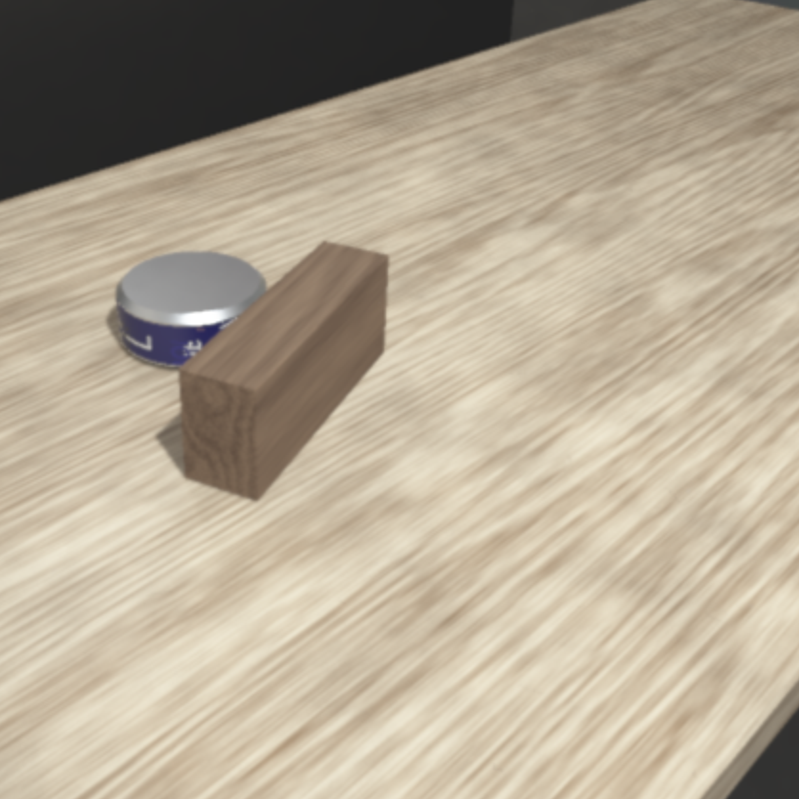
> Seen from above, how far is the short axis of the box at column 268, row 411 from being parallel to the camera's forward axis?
68°
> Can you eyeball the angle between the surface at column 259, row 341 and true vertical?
90°
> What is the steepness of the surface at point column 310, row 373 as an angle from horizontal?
90°
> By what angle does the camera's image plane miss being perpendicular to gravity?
57°
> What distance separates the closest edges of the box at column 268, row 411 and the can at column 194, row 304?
2.5 cm
